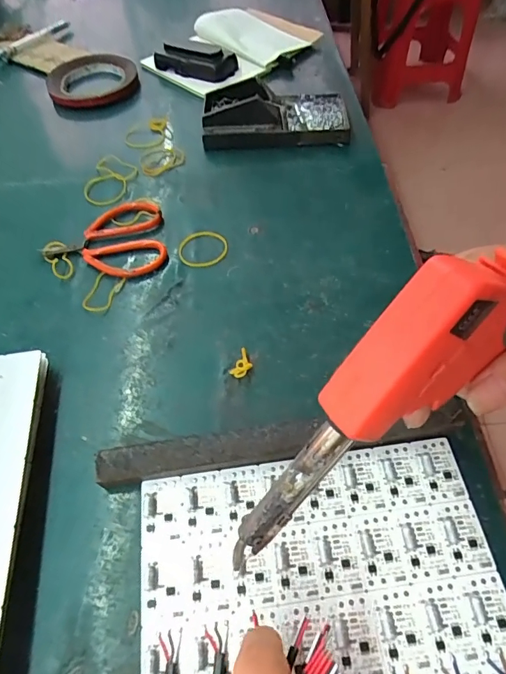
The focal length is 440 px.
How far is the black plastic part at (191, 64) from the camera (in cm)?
56.4
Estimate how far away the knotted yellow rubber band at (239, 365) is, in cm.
33.0
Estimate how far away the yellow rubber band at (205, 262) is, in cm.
40.0
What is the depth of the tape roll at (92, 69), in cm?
56.9
